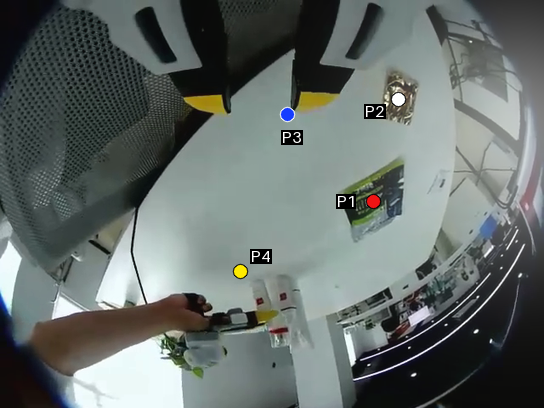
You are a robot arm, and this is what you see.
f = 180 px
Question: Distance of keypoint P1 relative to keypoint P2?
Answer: 156 mm

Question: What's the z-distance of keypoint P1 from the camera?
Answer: 240 mm

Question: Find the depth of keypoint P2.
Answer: 140 mm

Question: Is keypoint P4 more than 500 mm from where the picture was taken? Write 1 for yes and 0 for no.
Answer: 0

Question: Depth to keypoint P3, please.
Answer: 155 mm

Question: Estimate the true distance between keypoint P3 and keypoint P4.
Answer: 305 mm

